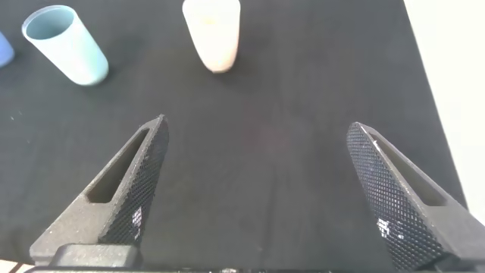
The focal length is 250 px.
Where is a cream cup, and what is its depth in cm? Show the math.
Position in the image: (214, 33)
Edge pixels: (191, 36), (239, 36)
Size in pixels = 239 - 191 = 48 px
Actual size ≈ 7.0 cm
Distance = focal length × actual size / size in pixels = 250 × 7.0 / 48 = 36.5 cm
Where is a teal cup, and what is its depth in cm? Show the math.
Position in the image: (67, 44)
Edge pixels: (52, 61), (85, 28)
Size in pixels = √((85 - 52)² + (61 - 28)²) = 47 px
Actual size ≈ 6.7 cm
Distance = focal length × actual size / size in pixels = 250 × 6.7 / 47 = 35.6 cm
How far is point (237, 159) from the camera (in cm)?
34.5
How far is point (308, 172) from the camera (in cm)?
33.4
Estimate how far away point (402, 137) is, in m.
0.348
